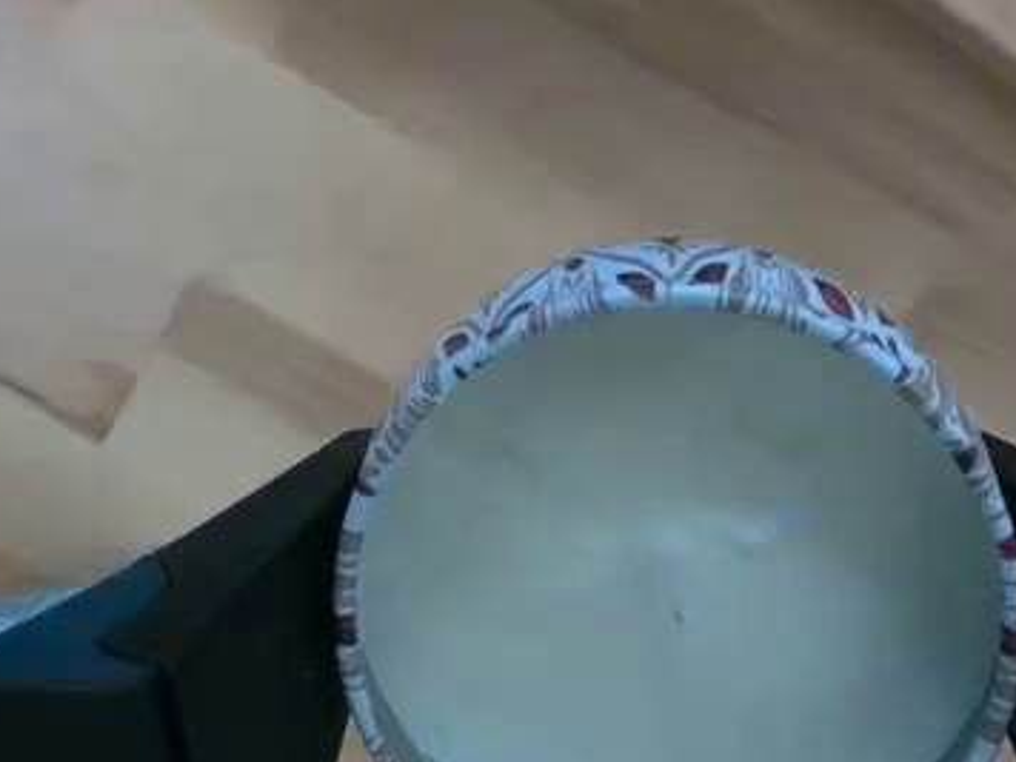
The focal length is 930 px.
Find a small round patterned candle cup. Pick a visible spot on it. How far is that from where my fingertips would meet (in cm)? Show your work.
Where the fingertips would meet: at (679, 475), depth: about 10.9 cm
Small round patterned candle cup: at (680, 569), depth: about 8.6 cm
Ahead = object depth - fingertip depth = 8.6 - 10.9 = -2.3 cm
Right of the fingertips: about -0.2 cm
Down from the fingertips: about 0.5 cm
Straight-line distance = sqrt(ahead^2 + right^2 + down^2) = sqrt((-2.3)^2 + (-0.2)^2 + 0.5^2) = 2.4 cm
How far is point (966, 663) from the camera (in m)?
0.083
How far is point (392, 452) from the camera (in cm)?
7.7
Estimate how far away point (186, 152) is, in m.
0.183
